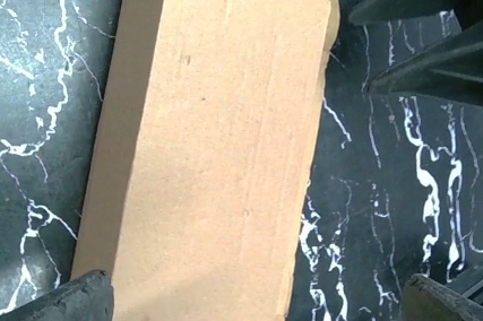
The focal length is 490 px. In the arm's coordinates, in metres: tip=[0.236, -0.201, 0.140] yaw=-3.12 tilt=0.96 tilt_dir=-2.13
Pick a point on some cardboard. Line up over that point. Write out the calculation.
Cardboard: pixel (207, 129)
Going straight down, the gripper lands at: (149, 249)
Error right in the picture ≈ 0.028 m
Error up in the picture ≈ 0.051 m
Picture right, in the arm's axes = (cos(yaw), sin(yaw)) = (cos(-3.12), sin(-3.12)) = (-1.000, -0.022)
Picture up, in the arm's axes = (-sin(yaw), cos(yaw)) = (0.022, -1.000)
Move = error right * picture right + error up * picture up = 0.028 * (-1.000, -0.022) + 0.051 * (0.022, -1.000) = (-0.027, -0.052) m
Goal = tip + move = (0.236, -0.201) + (-0.027, -0.052) = (0.209, -0.253) m
Length of the move = sqrt((-0.027)^2 + (-0.052)^2) = 0.059 m
Already lined up (within 0.02 m)? 0.059 >= 0.02, so no
